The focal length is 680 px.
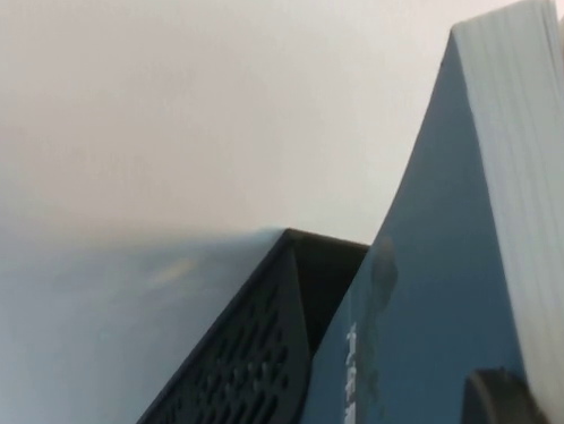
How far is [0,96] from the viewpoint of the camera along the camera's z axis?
294 millimetres

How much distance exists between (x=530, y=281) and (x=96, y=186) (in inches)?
10.73

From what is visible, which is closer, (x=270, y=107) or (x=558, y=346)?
(x=558, y=346)

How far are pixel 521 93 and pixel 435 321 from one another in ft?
0.160

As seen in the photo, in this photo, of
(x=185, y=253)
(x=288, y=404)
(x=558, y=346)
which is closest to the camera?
(x=558, y=346)

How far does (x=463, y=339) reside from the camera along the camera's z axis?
122 mm

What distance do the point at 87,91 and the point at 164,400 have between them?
245mm

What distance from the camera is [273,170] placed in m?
0.359

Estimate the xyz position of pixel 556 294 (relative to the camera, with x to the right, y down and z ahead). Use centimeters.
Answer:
(4.1, 1.2, 10.2)

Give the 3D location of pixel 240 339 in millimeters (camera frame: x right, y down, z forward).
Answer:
(-23, 71, 376)

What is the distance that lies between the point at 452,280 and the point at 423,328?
0.021m

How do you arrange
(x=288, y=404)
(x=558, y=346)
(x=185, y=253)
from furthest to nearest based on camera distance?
1. (x=185, y=253)
2. (x=288, y=404)
3. (x=558, y=346)

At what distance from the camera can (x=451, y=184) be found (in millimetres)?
130

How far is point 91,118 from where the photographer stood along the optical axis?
1.020 feet

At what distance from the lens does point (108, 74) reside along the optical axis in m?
0.295

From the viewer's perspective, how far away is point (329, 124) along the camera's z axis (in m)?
0.342

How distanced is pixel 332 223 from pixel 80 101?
161 millimetres

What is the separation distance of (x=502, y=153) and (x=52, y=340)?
0.384 metres

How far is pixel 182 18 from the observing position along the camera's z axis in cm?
28.4

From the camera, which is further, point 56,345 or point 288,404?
point 56,345

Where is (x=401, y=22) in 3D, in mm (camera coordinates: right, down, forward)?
(52, -83, 306)

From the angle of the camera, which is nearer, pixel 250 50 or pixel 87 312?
pixel 250 50

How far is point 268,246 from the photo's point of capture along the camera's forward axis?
0.401 m
